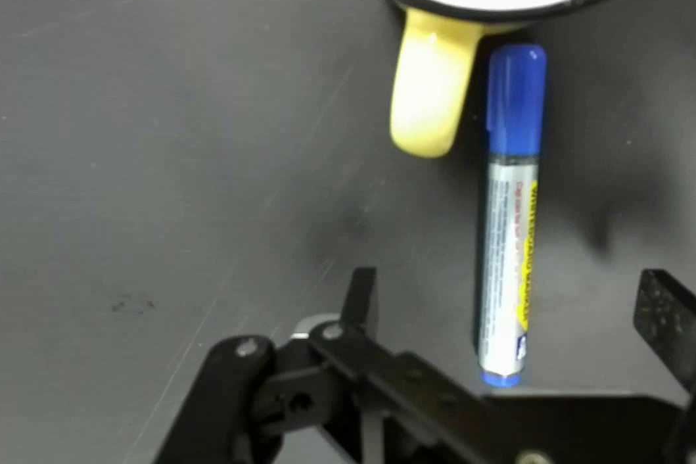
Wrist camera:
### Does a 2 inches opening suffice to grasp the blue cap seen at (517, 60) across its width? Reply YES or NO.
YES

